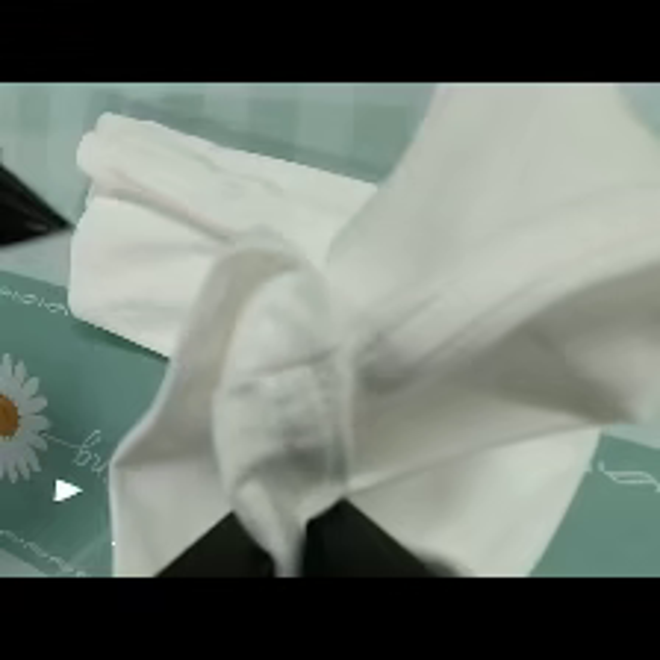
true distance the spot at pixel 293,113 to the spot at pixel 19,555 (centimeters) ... 48.3
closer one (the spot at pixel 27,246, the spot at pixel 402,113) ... spot at pixel 402,113
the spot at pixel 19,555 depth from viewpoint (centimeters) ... 65.0
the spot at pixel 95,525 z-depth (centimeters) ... 59.5
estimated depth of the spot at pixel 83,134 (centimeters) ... 53.2
